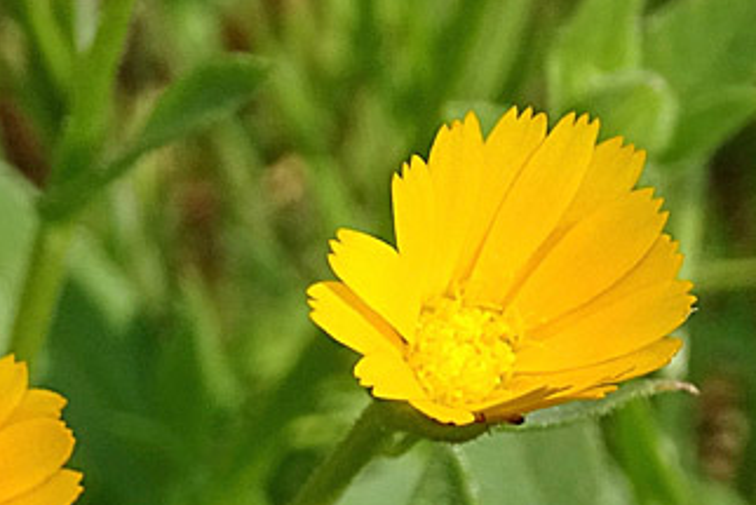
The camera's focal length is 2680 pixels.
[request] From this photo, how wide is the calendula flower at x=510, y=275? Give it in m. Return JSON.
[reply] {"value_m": 0.017}
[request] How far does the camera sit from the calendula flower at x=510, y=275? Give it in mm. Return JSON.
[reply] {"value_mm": 131}
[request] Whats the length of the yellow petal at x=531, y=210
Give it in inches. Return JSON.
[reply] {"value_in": 0.4}
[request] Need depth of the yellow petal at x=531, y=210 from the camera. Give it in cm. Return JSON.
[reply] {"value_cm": 12.9}
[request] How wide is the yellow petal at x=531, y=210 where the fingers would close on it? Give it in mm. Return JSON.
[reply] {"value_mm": 3}
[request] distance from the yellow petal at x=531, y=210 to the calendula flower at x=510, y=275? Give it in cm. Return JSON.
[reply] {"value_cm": 0.4}
